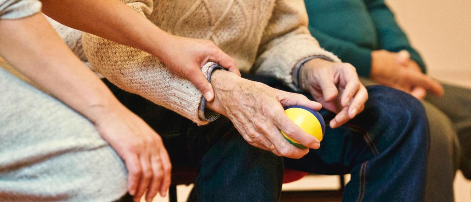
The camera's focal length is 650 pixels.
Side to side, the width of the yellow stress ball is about 64 millimetres.
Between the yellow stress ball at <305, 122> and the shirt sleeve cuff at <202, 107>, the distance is 156 millimetres.
